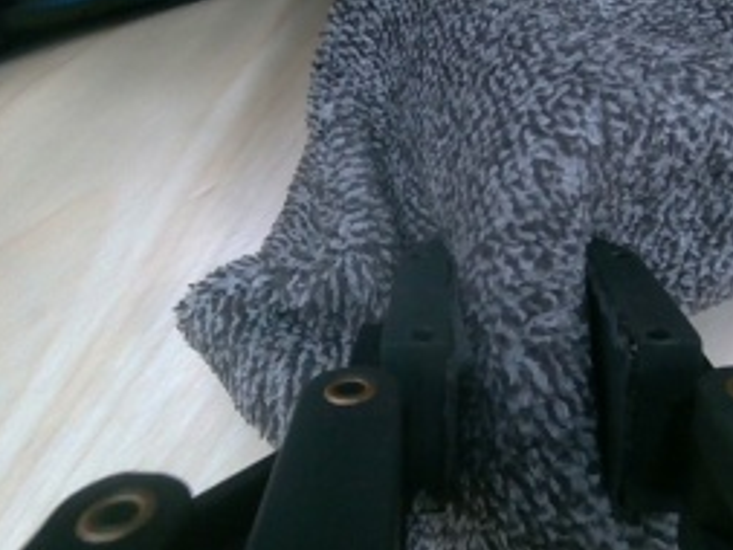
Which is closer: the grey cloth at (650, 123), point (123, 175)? grey cloth at (650, 123)
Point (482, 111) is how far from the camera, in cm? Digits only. 9.2
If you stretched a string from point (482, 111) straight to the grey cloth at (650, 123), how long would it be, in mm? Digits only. 24
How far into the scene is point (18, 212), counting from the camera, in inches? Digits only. 5.4
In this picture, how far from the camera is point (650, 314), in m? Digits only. 0.071
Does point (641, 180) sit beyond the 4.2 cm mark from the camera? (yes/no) yes
